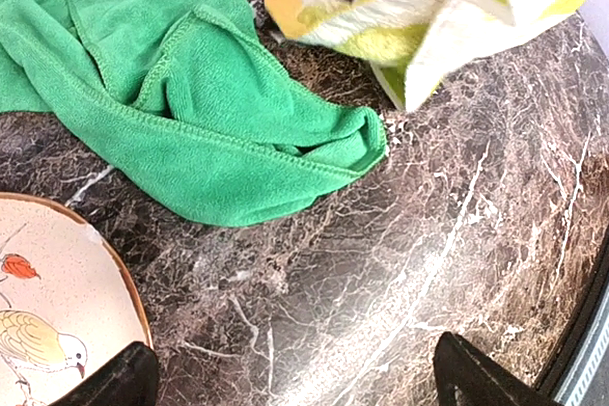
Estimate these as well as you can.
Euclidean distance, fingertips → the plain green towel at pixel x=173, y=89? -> approximately 16.1 centimeters
